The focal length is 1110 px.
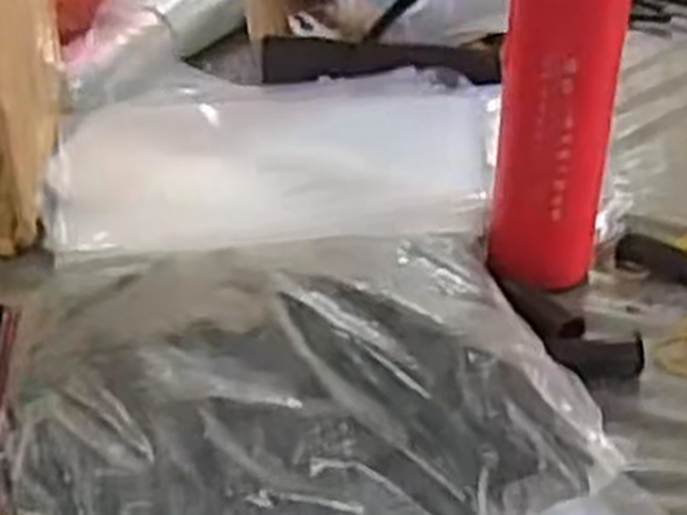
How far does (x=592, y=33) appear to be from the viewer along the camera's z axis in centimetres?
58.5

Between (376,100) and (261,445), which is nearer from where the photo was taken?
(261,445)

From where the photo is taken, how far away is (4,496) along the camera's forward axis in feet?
1.57

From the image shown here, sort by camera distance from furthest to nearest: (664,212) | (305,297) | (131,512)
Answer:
(664,212)
(305,297)
(131,512)

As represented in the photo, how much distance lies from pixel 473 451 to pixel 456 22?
435 millimetres

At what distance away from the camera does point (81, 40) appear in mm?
834

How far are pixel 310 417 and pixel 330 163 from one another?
294 mm

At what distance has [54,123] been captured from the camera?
0.78 meters

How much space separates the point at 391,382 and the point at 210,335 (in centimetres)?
8.7

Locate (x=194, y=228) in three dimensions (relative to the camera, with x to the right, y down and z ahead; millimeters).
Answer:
(-92, -18, 710)

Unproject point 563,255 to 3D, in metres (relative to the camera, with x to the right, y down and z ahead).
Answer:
(0.131, -0.002, 0.655)

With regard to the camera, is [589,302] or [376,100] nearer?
[589,302]

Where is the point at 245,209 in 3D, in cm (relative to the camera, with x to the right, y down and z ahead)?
(-6.1, -3.0, 71.9)

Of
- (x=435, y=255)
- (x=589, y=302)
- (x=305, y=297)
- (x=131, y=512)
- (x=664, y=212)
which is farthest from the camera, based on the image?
(x=664, y=212)

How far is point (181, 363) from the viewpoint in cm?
50.6

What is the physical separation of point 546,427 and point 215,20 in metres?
0.58

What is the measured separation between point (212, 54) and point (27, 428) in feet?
1.74

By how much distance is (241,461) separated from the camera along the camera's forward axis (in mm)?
462

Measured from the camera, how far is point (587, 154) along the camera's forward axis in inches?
24.64

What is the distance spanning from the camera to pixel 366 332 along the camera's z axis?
20.21 inches

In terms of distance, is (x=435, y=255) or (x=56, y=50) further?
(x=56, y=50)

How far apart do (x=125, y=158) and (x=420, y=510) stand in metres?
0.35

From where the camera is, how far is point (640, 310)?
65.1cm
